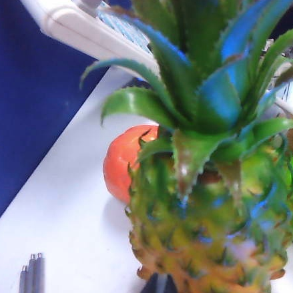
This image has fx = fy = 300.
Query: What distance along the pointing axis separates the jaws from the pineapple at (205, 197)?
Result: 4.1 centimetres
Query: Would the orange-red fruit at (120, 163) remain out ahead of the end effector after it moves 8 centimetres forward?
Result: yes
Query: Alignment to the pineapple at (205, 197), two components please: lateral and vertical.
Result: right 1.5 centimetres; up 0.1 centimetres
Query: Lateral shift needed to align the end effector with the orange-red fruit at (120, 163)?
Result: left 5.0 centimetres
